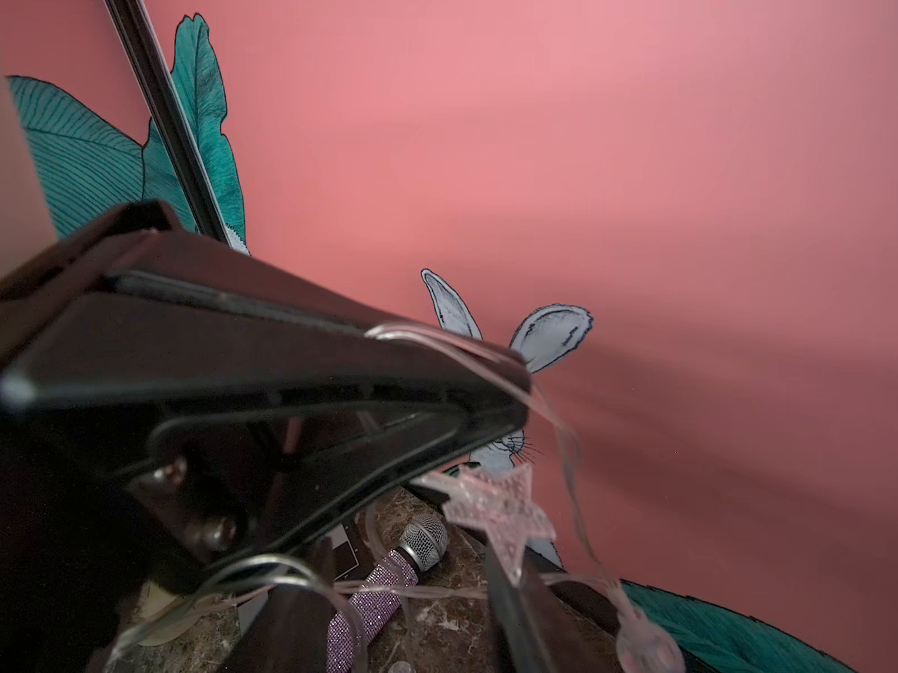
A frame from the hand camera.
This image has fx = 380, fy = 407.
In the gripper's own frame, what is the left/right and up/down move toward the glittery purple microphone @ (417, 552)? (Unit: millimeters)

Go 13mm right and 276mm down.

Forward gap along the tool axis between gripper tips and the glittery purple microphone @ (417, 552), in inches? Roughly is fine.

8in or so.

